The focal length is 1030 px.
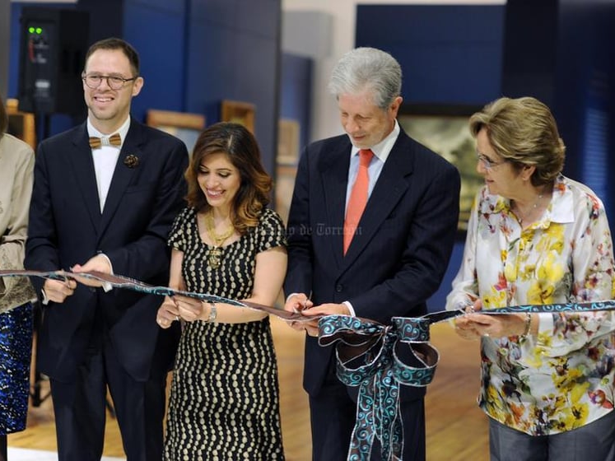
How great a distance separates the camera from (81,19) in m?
7.57

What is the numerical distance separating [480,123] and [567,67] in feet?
16.6

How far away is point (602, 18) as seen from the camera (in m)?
9.60

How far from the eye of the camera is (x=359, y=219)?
332 centimetres

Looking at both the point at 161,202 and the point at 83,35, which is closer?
the point at 161,202

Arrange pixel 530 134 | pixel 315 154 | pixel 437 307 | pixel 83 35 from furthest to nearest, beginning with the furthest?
pixel 437 307, pixel 83 35, pixel 315 154, pixel 530 134

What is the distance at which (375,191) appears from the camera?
330 centimetres

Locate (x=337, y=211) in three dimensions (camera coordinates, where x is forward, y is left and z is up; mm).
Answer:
(3321, -95, 62)

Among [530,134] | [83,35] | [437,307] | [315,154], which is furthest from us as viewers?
[437,307]

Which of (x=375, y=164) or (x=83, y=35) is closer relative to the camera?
(x=375, y=164)

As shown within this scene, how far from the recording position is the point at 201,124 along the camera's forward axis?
10.6 metres

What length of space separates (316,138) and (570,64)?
6.08 metres

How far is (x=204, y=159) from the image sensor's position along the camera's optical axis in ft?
11.3

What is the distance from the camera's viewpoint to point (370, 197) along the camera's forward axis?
3.31m

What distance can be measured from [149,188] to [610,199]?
8074 mm

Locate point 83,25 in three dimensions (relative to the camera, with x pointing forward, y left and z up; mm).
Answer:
(7564, 1642, 1506)

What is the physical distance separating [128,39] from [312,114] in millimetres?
5073

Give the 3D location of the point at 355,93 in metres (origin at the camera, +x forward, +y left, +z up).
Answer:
(3.21, -0.15, 0.43)

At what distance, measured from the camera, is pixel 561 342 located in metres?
2.96

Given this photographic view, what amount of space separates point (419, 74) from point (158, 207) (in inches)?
370

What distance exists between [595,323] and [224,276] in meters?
1.21

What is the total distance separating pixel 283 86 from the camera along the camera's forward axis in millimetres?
13397

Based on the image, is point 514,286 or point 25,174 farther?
point 25,174
